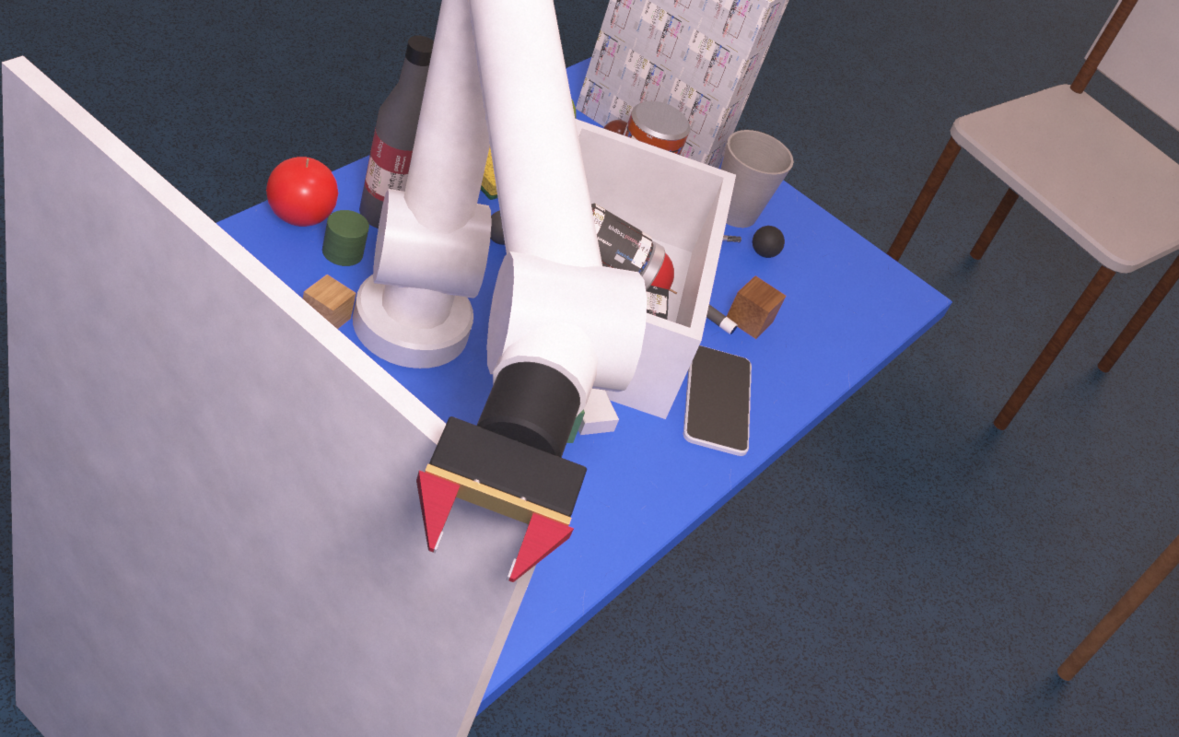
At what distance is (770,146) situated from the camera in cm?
178.1

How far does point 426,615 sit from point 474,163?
45.1 cm

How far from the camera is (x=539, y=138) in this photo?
1.130 m

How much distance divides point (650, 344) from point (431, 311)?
225 millimetres

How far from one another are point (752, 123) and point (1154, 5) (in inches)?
37.21

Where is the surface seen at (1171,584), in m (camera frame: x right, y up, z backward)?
(1.080, -0.401, -2.654)

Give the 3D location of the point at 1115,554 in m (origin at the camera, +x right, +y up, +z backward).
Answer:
(0.984, -0.347, -2.671)

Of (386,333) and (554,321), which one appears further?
(386,333)

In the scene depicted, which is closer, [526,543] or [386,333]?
[526,543]

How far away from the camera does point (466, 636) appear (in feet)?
3.659

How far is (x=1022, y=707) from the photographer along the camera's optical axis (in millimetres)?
2356

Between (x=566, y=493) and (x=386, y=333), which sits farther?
(x=386, y=333)

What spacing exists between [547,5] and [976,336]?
6.617ft

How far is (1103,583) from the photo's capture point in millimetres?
2608

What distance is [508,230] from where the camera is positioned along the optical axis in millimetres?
1116

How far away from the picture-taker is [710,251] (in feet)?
5.070

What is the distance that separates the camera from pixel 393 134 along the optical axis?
59.88 inches
